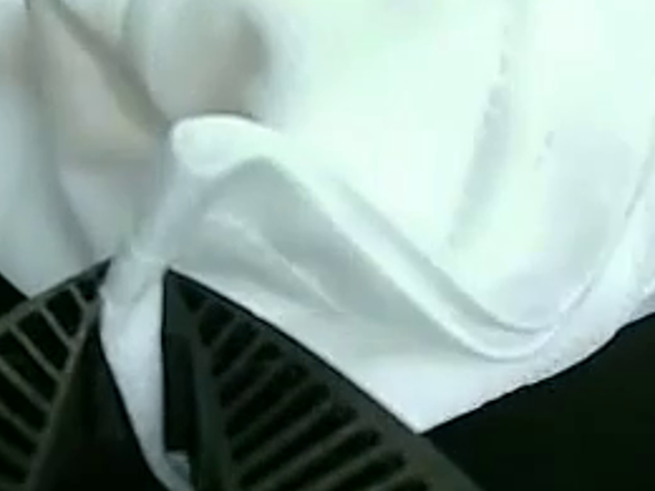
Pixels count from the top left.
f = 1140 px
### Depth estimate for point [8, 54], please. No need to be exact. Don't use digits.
One hundred seventy-three millimetres

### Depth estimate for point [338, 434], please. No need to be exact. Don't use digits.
One hundred five millimetres

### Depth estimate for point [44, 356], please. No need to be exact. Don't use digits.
One hundred fifteen millimetres

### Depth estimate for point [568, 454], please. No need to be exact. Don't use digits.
Two hundred fifty-nine millimetres

